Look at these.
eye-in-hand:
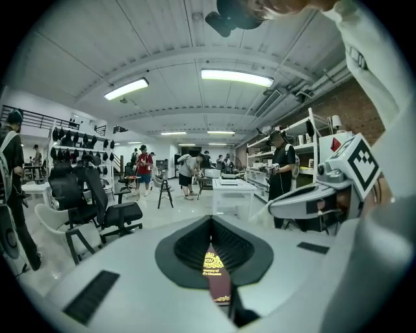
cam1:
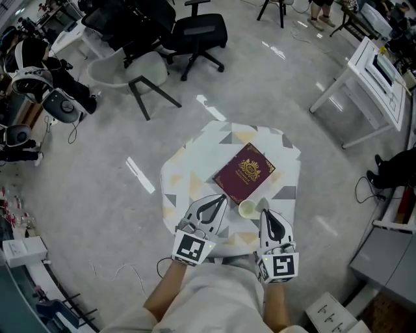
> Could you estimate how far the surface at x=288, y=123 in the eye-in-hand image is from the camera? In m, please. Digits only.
2.14
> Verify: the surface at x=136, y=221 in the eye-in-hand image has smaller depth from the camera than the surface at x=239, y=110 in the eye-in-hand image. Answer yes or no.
Yes.
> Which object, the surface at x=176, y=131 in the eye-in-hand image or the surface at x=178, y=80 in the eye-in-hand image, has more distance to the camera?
surface at x=176, y=131 in the eye-in-hand image
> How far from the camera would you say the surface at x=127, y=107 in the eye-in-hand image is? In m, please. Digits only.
2.37
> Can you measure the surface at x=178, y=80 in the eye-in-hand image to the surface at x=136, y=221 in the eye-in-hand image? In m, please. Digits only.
2.99
